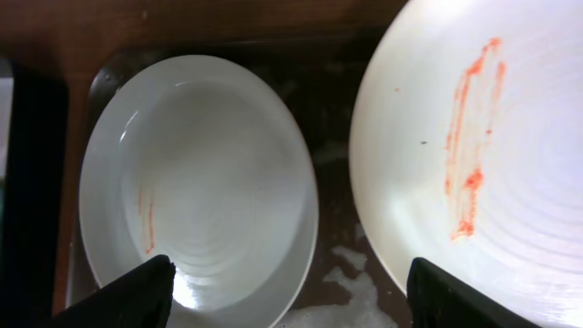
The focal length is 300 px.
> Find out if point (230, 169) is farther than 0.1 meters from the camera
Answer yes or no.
Yes
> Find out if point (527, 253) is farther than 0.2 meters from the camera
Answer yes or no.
No
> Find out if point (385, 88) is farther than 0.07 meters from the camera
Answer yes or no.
Yes
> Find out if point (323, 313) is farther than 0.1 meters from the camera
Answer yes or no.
Yes
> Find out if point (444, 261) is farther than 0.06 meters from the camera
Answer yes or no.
Yes
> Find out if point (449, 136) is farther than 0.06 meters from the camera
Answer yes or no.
Yes
